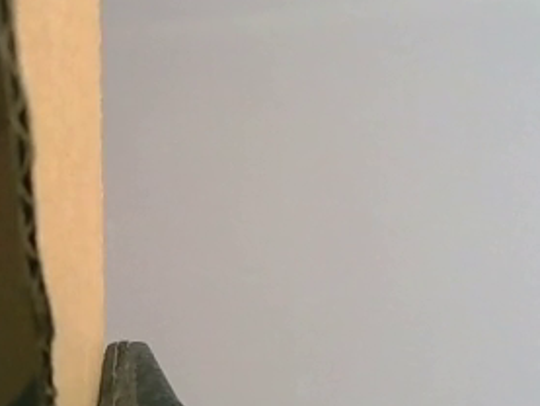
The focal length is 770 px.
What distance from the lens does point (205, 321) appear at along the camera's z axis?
44.9 cm

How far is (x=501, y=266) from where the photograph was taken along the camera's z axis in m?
0.477

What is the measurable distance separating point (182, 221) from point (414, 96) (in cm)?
16.4

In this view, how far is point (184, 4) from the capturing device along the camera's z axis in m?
0.508

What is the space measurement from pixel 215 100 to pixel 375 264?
141mm

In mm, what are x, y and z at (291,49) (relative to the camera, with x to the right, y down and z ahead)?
(12, -96, 505)

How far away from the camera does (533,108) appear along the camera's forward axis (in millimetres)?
508

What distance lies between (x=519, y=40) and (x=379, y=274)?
0.577ft

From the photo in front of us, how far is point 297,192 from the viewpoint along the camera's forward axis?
478mm

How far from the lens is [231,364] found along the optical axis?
443 mm

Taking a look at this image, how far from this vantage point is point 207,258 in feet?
1.512

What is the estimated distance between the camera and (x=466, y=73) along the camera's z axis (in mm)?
511

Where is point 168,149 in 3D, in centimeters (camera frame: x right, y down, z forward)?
(-6.3, -3.3, 47.9)

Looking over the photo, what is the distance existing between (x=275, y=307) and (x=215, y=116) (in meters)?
0.125

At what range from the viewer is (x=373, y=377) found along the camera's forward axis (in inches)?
17.71

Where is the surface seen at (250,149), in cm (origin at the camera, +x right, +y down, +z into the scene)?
(-1.3, -3.3, 48.3)

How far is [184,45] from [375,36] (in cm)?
12.1

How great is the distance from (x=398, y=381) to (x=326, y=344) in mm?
46
